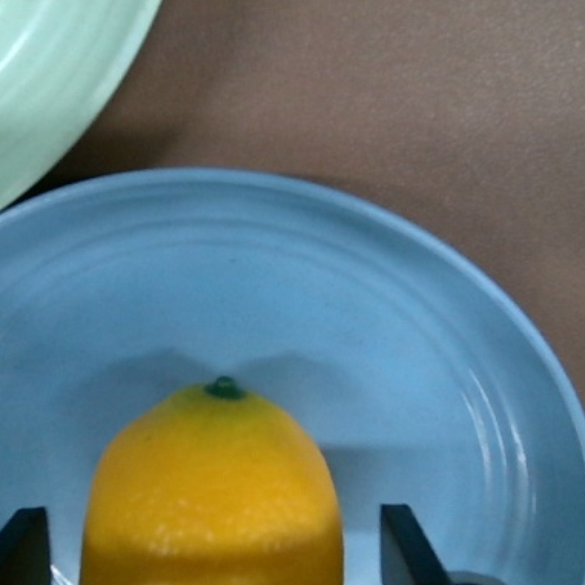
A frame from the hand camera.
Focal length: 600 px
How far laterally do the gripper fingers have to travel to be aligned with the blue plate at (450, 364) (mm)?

58 millimetres to the right

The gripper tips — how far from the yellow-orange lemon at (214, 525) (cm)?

approximately 5.5 centimetres

